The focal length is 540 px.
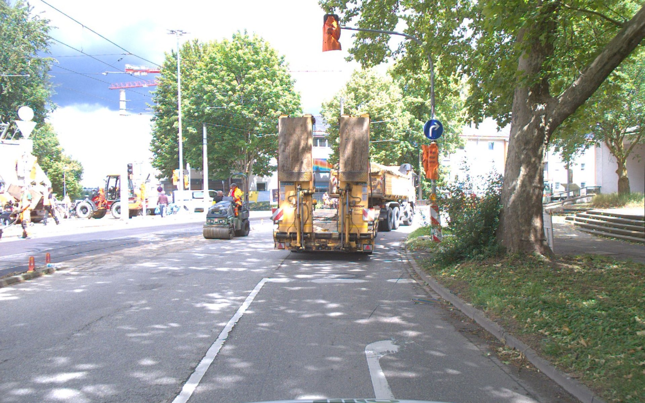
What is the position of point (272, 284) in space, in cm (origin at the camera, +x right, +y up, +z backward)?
(-100, -149, -986)

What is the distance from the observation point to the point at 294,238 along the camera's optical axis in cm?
1333

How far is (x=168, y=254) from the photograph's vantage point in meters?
14.7

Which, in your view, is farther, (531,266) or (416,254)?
(416,254)

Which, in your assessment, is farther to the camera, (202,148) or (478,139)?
(478,139)

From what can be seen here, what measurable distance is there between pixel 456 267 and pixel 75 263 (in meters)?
8.55

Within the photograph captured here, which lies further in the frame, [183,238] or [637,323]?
[183,238]

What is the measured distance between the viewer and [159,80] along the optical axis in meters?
52.2

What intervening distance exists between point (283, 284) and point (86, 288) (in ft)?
11.0

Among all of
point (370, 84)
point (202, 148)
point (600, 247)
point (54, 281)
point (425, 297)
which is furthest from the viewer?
point (370, 84)

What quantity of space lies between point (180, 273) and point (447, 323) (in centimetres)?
635

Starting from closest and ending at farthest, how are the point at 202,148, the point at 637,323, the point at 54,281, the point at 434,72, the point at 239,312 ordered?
the point at 637,323
the point at 239,312
the point at 54,281
the point at 434,72
the point at 202,148

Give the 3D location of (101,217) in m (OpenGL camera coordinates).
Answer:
(-14.37, -1.14, -34.48)

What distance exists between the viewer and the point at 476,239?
10475 mm

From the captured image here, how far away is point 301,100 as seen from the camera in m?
45.3

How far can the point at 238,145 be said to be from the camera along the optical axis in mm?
44391

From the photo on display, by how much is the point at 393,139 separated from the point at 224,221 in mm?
38454

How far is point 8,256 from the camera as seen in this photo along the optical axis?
47.4 feet

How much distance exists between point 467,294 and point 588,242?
927cm

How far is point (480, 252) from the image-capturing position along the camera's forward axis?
10270 millimetres

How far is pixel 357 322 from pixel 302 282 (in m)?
3.30

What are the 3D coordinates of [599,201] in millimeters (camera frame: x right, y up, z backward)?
(13663, -161, -27261)

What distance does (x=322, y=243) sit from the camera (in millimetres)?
13368
